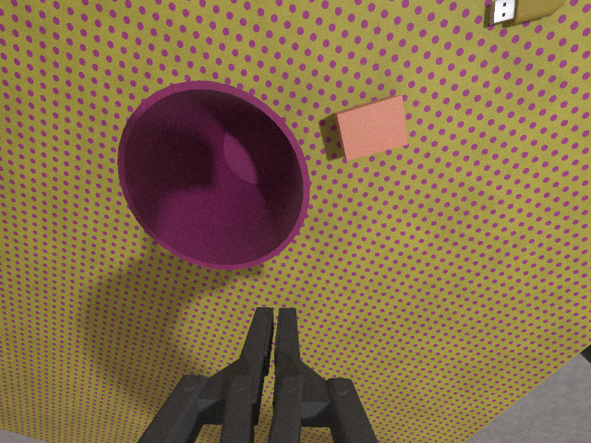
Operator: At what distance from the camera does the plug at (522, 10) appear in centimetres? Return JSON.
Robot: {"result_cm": 16.3}
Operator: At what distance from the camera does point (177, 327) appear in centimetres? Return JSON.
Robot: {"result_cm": 31.0}
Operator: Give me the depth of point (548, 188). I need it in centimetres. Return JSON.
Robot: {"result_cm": 21.7}
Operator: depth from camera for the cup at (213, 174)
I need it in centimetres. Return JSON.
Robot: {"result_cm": 19.7}
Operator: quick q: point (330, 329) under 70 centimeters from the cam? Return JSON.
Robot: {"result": true}
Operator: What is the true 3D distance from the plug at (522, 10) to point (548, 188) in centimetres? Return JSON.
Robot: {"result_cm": 13.5}
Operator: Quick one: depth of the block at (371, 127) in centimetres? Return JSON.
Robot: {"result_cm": 17.6}
